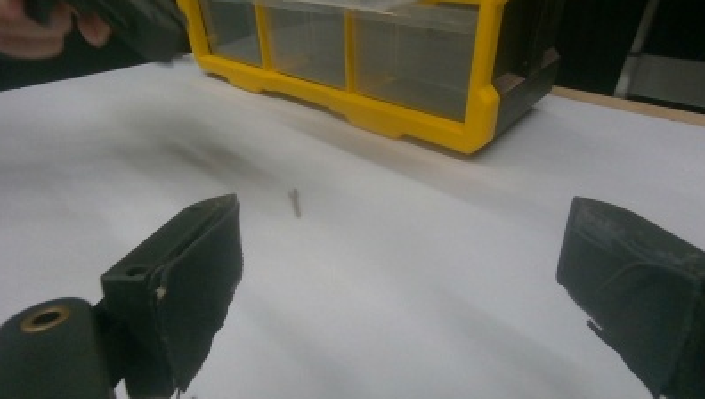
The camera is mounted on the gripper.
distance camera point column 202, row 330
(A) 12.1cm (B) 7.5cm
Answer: (B) 7.5cm
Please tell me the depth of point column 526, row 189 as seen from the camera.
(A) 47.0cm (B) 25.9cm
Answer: (B) 25.9cm
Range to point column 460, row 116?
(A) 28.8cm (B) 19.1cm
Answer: (A) 28.8cm
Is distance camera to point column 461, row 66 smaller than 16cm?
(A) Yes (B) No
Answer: (B) No
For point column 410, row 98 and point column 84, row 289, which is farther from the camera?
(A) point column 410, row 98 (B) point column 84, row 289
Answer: (A) point column 410, row 98
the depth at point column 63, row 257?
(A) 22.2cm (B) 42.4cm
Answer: (A) 22.2cm
